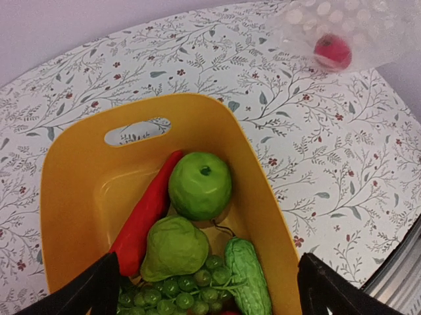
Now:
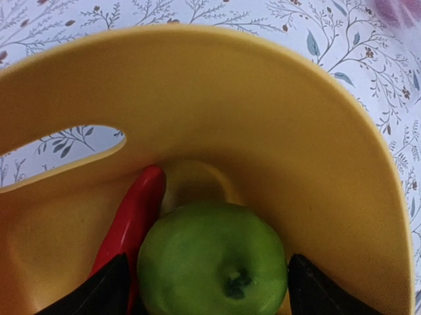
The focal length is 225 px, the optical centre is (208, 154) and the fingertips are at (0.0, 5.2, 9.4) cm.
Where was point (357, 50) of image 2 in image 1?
[296, 97]
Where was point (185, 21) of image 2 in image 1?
[193, 92]
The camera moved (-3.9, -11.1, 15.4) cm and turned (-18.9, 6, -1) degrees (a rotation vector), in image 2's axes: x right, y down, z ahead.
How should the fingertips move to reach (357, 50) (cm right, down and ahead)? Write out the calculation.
In image 1: (296, 97)
Lens distortion: too large to triangulate
Estimated depth ≈ 19.3 cm
Right of the camera ≈ 16.5 cm
Down from the camera ≈ -11.6 cm
From the fingertips = (right, down, depth) - fingertips = (16.5, -11.6, 19.3) - (0.0, 5.2, 9.4) = (16.5, -16.8, 9.9) cm
Between the fingers? no
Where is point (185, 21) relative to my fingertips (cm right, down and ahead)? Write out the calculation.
In image 1: (193, 92)
Lens distortion: too large to triangulate
Estimated depth ≈ 16.6 cm
Right of the camera ≈ -1.9 cm
Down from the camera ≈ -11.3 cm
From the fingertips = (right, down, depth) - fingertips = (-1.9, -11.3, 16.6) - (0.0, 5.2, 9.4) = (-1.9, -16.5, 7.2) cm
Between the fingers? no
